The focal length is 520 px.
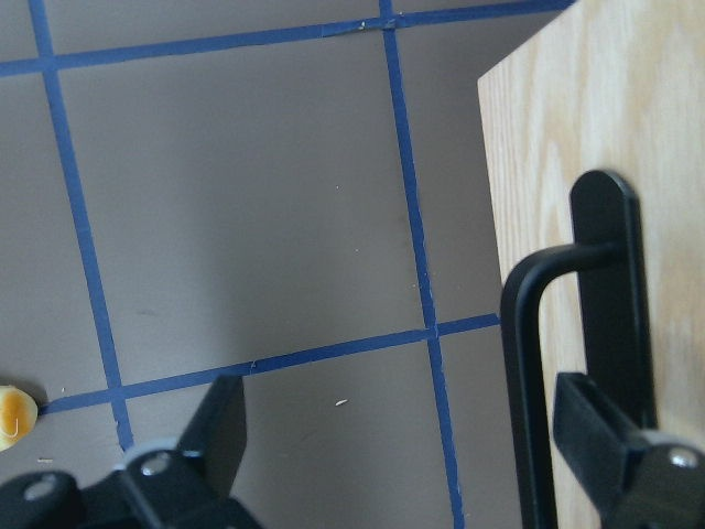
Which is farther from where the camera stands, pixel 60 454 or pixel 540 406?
pixel 60 454

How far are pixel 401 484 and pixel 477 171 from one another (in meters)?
0.257

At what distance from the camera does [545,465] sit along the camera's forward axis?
0.151 meters

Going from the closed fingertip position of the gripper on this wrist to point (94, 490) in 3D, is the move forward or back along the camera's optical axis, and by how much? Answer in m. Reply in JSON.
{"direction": "back", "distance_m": 0.059}

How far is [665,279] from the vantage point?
0.175m

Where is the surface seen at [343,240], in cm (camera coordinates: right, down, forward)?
(-1.4, -1.7, 39.5)

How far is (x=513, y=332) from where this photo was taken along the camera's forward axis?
0.153 m

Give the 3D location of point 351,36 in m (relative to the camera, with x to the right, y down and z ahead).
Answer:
(-0.007, -0.169, 0.385)

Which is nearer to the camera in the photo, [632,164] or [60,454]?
[632,164]

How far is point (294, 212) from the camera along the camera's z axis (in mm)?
389

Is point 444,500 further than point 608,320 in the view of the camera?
Yes

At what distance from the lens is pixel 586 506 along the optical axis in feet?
0.746

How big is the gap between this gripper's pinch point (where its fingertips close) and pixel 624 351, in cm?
9.3

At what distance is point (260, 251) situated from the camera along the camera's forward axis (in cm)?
38.7

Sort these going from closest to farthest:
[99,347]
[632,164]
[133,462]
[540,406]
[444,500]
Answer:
[133,462] < [540,406] < [632,164] < [99,347] < [444,500]

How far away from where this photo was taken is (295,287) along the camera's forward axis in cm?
39.2

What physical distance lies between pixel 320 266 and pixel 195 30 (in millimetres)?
193

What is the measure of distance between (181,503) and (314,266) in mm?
309

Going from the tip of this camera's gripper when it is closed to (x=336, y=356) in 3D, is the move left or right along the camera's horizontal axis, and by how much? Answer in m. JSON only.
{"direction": "left", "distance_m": 0.031}

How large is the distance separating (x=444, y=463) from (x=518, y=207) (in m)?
0.248

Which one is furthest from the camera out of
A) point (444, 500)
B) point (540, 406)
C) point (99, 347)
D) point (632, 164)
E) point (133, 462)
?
point (444, 500)

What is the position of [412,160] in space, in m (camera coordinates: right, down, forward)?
(0.039, -0.079, 0.397)

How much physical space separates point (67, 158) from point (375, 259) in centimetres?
23.3

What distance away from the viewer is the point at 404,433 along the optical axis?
412 mm

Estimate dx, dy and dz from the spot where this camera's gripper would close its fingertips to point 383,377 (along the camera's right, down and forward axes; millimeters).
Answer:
(6, 52, 247)

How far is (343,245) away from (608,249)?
234 mm

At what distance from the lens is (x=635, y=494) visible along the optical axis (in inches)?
3.37
